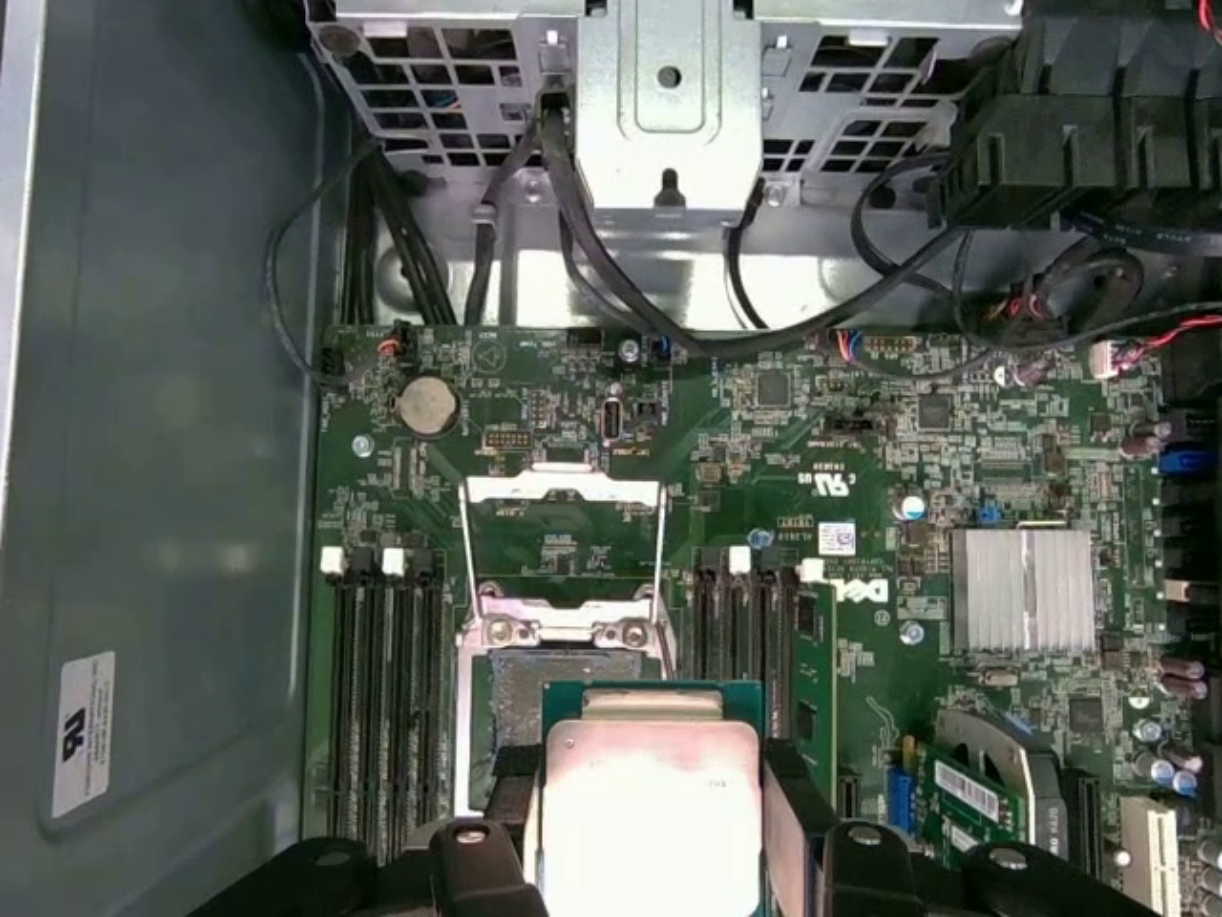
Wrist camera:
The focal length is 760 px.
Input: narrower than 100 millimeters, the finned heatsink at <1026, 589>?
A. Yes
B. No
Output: A. Yes
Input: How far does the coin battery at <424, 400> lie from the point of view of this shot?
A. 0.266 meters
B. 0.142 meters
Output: A. 0.266 meters
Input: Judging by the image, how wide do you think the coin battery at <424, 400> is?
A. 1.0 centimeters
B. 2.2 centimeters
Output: B. 2.2 centimeters
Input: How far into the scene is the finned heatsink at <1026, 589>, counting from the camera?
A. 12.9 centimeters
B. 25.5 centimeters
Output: B. 25.5 centimeters
